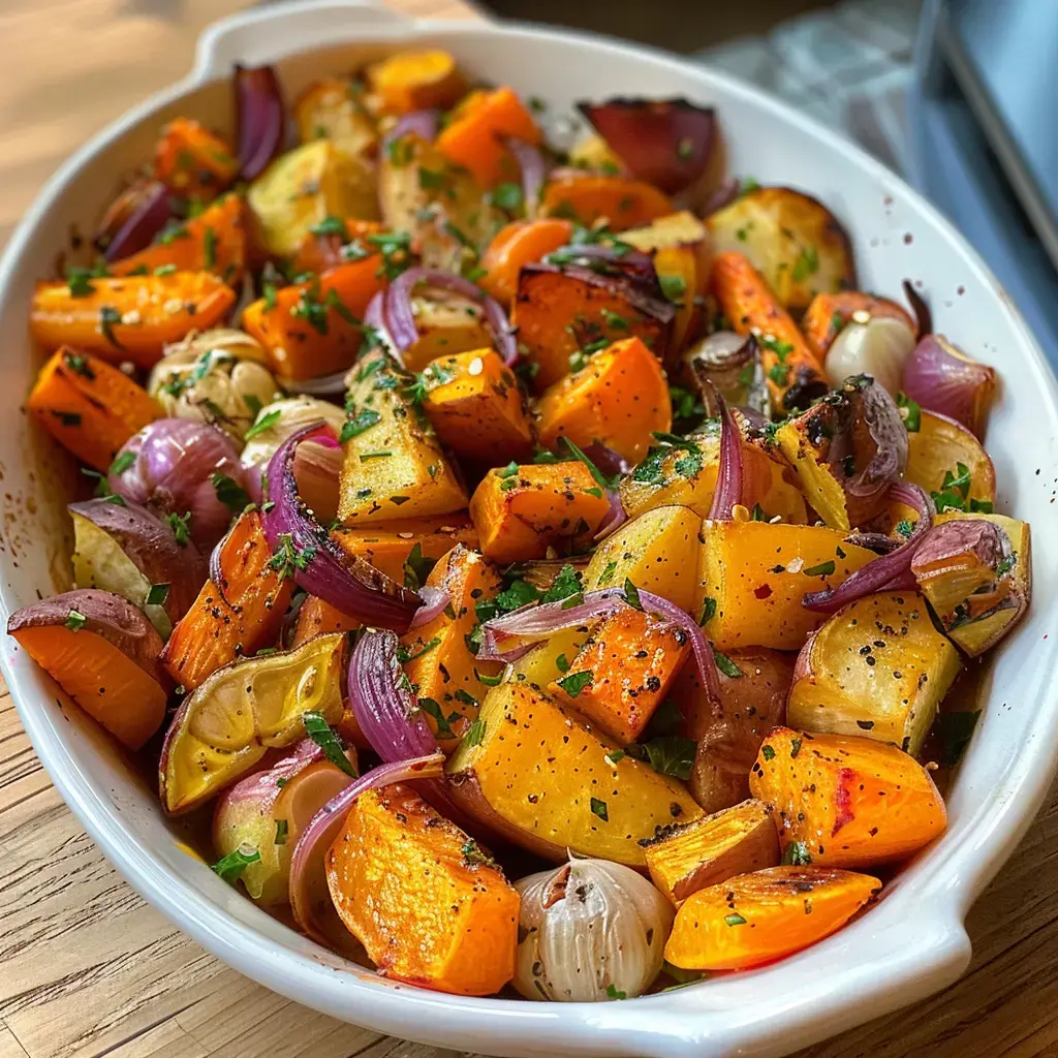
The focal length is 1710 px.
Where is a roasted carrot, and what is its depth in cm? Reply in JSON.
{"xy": [127, 314], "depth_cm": 48.7}
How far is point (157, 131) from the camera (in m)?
0.557
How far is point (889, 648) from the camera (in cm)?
38.6
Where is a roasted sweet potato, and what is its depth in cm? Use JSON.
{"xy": [559, 780], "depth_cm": 37.0}
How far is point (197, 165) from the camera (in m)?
0.549
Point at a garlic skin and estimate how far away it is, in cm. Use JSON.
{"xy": [589, 933], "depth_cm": 35.1}
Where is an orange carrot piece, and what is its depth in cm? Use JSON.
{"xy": [764, 915], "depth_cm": 33.9}
